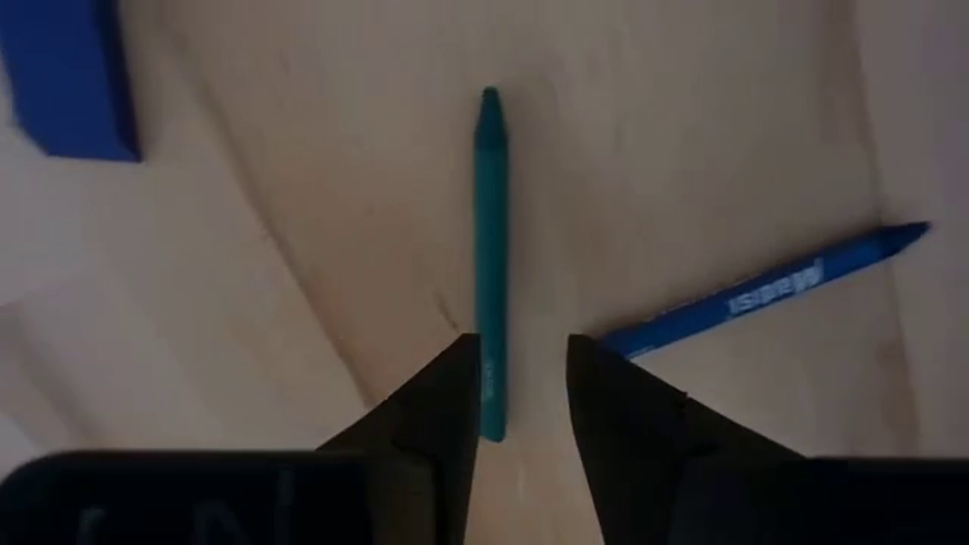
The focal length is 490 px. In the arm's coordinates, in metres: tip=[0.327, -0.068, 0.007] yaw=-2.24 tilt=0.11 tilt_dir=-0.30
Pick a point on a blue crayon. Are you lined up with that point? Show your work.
Blue crayon: pixel (859, 252)
Going straight down, the gripper lands at: (529, 333)
Error right in the picture ≈ 0.077 m
Error up in the picture ≈ 0.022 m
Picture right, in the arm's axes = (cos(yaw), sin(yaw)) = (cos(-2.24), sin(-2.24)) = (-0.620, -0.784)
Picture up, in the arm's axes = (-sin(yaw), cos(yaw)) = (0.784, -0.620)
Move = error right × picture right + error up × picture up = 0.077 × (-0.620, -0.784) + 0.022 × (0.784, -0.620) = (-0.030, -0.074) m
Goal = tip + move = (0.327, -0.068) + (-0.030, -0.074) = (0.297, -0.142) m
Distance to move = √((-0.030)² + (-0.074)²) = 0.080 m
Lined up (within 0.02 m)? 0.080 ≥ 0.02, so no
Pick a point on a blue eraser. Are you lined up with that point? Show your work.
Blue eraser: pixel (62, 50)
Going straight down, the gripper lands at: (529, 333)
Error right in the picture ≈ -0.097 m
Error up in the picture ≈ 0.068 m
Picture right, in the arm's axes = (cos(yaw), sin(yaw)) = (cos(-2.24), sin(-2.24)) = (-0.620, -0.784)
Picture up, in the arm's axes = (-sin(yaw), cos(yaw)) = (0.784, -0.620)
Move = error right × picture right + error up × picture up = -0.097 × (-0.620, -0.784) + 0.068 × (0.784, -0.620) = (0.113, 0.034) m
Goal = tip + move = (0.327, -0.068) + (0.113, 0.034) = (0.440, -0.034) m
Distance to move = √(0.113² + 0.034²) = 0.118 m
Lined up (within 0.02 m)? 0.118 ≥ 0.02, so no
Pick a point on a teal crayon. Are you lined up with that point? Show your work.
Teal crayon: pixel (489, 130)
Going straight down, the gripper lands at: (529, 333)
Error right in the picture ≈ -0.010 m
Error up in the picture ≈ 0.051 m
Picture right, in the arm's axes = (cos(yaw), sin(yaw)) = (cos(-2.24), sin(-2.24)) = (-0.620, -0.784)
Picture up, in the arm's axes = (-sin(yaw), cos(yaw)) = (0.784, -0.620)
Move = error right × picture right + error up × picture up = -0.010 × (-0.620, -0.784) + 0.051 × (0.784, -0.620) = (0.046, -0.024) m
Goal = tip + move = (0.327, -0.068) + (0.046, -0.024) = (0.373, -0.092) m
Distance to move = √(0.046² + (-0.024)²) = 0.052 m
Lined up (within 0.02 m)? 0.052 ≥ 0.02, so no
